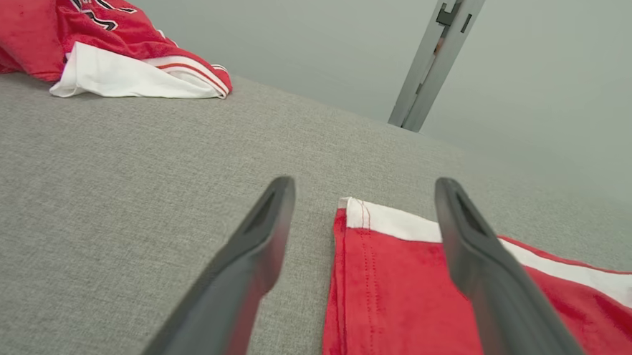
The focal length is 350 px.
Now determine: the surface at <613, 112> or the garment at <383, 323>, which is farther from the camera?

the surface at <613, 112>

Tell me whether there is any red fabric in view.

Yes, there is red fabric in view.

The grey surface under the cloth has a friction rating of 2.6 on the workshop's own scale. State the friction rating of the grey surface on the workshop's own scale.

The grey surface has a friction rating of 2.6.

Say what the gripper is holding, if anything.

Nothing clearly held

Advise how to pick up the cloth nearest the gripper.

Pinch an edge gently, then lift slowly

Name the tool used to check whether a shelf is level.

A spirit level

